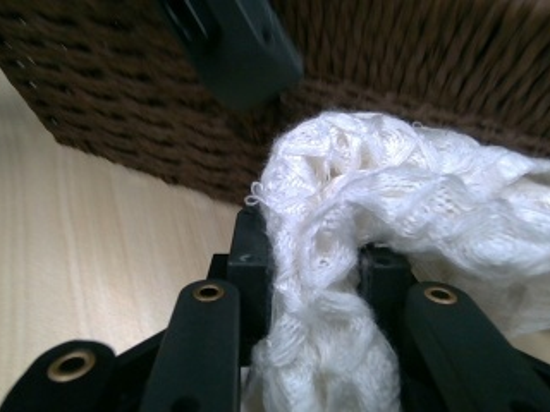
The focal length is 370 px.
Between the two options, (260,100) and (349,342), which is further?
(260,100)

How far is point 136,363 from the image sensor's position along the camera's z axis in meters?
0.06

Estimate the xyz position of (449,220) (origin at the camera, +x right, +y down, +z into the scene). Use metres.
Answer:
(0.034, 0.003, 0.073)

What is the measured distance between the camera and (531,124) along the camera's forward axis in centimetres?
8.6

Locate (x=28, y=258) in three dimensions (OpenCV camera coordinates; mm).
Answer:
(-117, 25, 173)

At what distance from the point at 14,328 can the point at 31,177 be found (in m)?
0.09

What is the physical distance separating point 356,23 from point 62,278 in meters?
0.16

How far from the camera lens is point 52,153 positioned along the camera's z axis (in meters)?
0.21

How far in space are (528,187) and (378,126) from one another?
31 millimetres

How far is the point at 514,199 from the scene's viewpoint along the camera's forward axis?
0.240ft

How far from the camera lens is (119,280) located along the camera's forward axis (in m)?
0.17

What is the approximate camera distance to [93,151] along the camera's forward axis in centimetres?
20.5

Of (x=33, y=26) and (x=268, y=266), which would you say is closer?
(x=268, y=266)

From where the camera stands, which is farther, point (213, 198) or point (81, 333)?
point (213, 198)

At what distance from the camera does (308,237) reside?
7.8cm

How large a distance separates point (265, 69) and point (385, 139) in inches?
1.24

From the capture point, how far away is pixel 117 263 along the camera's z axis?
0.563 feet

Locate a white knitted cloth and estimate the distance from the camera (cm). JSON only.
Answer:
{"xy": [418, 198], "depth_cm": 7.4}
